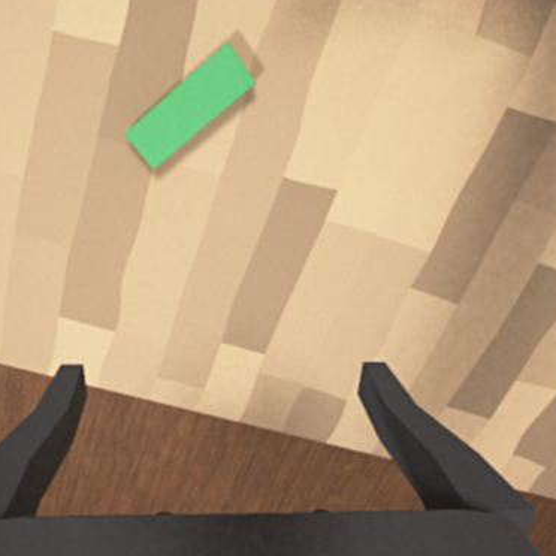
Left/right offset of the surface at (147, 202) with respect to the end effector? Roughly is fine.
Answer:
2 in to the left.
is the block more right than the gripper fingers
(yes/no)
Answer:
No.
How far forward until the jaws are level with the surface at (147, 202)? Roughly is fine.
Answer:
Approx. 11 in.
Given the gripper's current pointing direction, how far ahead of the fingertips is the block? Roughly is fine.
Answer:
Approx. 10 in.
